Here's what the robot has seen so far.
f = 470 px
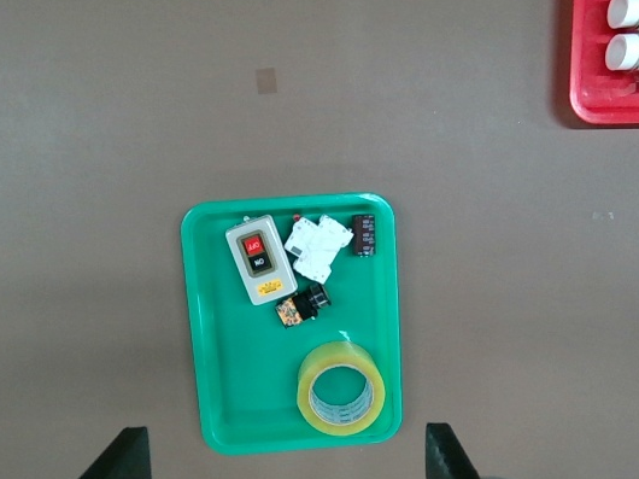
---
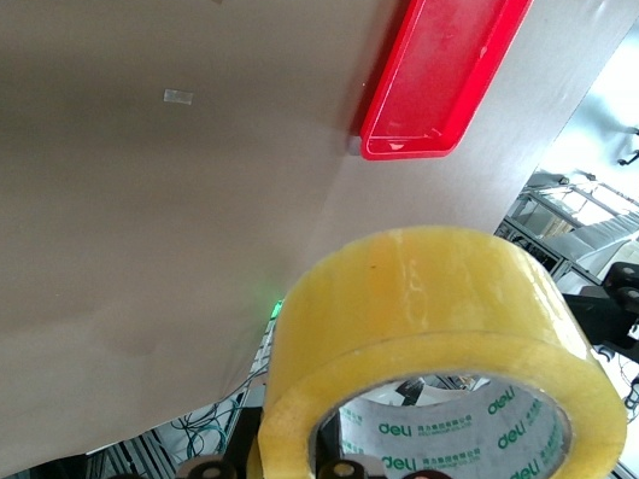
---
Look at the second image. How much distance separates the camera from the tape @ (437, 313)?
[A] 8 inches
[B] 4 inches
B
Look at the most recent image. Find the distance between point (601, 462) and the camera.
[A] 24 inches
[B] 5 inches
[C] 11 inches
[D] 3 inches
B
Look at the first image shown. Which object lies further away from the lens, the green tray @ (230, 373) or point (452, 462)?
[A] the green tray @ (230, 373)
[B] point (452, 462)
A
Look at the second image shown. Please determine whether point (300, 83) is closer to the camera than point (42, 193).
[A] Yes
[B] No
B
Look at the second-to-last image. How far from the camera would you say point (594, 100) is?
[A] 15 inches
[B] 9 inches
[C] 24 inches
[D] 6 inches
C
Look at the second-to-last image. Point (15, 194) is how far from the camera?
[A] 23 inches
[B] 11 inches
A
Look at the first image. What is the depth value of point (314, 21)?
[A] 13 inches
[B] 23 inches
B
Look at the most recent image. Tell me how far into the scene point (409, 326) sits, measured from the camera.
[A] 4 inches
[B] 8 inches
A
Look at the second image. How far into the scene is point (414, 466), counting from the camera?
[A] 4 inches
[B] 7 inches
B
